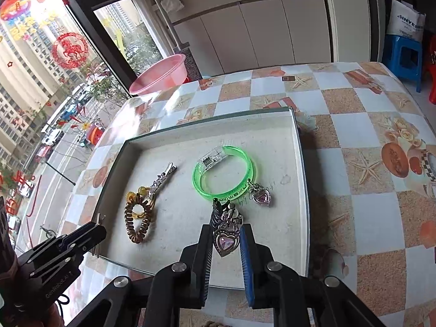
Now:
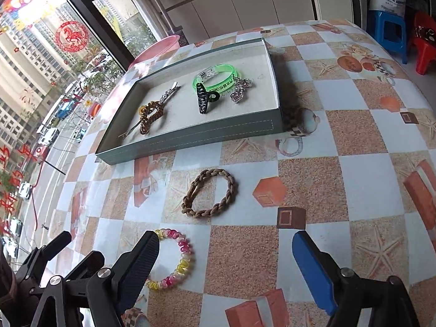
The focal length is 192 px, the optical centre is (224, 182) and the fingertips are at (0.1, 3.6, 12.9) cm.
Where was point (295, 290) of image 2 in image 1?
out of view
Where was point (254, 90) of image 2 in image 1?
[276, 211]
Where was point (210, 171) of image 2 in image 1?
[215, 325]
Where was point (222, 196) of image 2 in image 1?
out of view
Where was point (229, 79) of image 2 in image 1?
[242, 186]
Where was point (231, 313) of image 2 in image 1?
out of view
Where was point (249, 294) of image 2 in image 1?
out of view
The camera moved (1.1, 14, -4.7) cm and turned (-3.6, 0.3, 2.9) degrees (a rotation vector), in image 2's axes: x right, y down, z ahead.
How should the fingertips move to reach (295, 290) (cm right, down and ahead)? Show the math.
Same point in image 1: out of view, so can't triangulate
Depth by eye ~ 12.9 cm
Right of the camera ~ 5.7 cm
Down from the camera ~ 8.7 cm
Offset = (right, down, depth) - fingertips = (5.7, 8.7, 12.9) - (0.1, 3.6, 12.9) = (5.6, 5.1, 0.0) cm
Between the fingers? no
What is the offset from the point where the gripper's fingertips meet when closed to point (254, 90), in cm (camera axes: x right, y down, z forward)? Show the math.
Same point in image 1: (276, 211)
Lens distortion: too large to triangulate
Depth by eye ~ 24.4 cm
Right of the camera ~ 4.2 cm
Down from the camera ~ -12.9 cm
Offset = (right, down, depth) - fingertips = (4.2, -12.9, 24.4) - (0.1, 3.6, 12.9) = (4.1, -16.5, 11.5) cm
Between the fingers? no
